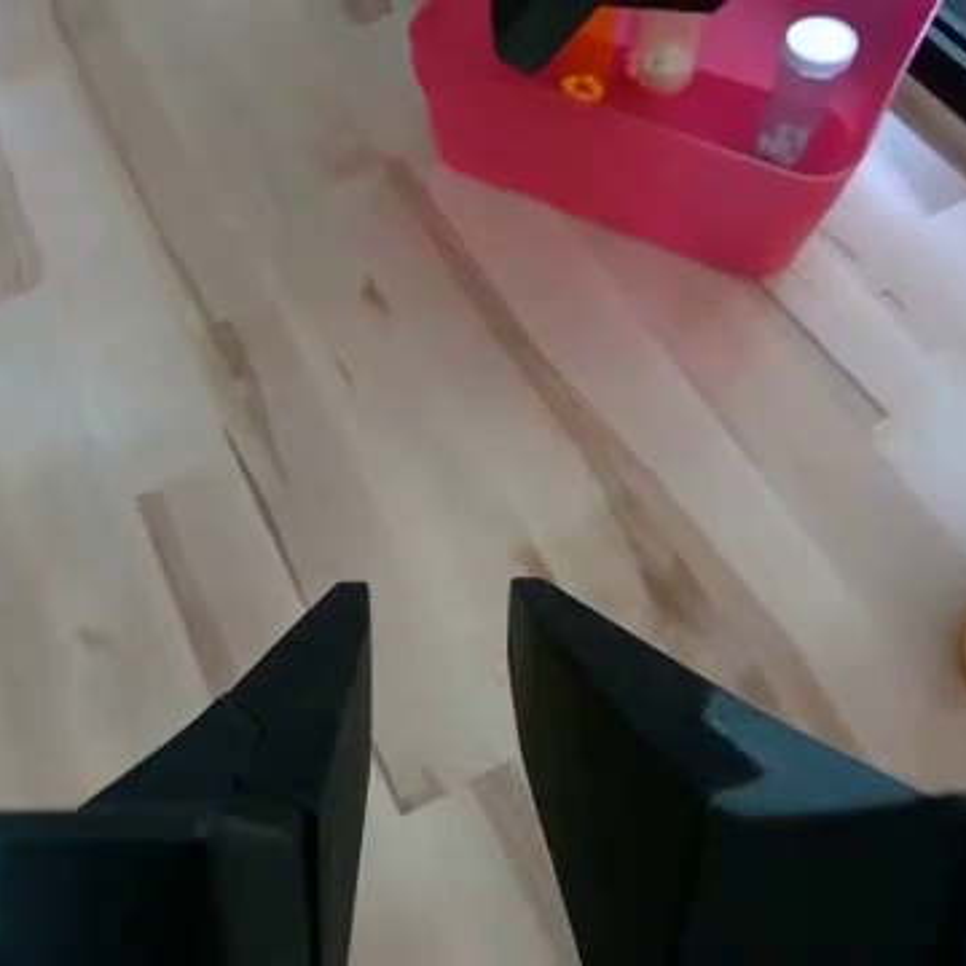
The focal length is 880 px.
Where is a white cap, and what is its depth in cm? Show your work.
Position in the image: (822, 41)
Opposite edges: (787, 48), (857, 48)
Apparent span = 857 − 787 = 70 px
True span ≈ 2.6 cm
Depth = focal length × true span ÷ apparent span = 880 × 2.6 ÷ 70 = 32.7 cm
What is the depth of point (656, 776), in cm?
6.5
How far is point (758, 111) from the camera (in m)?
0.408
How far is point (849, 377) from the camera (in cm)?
34.3
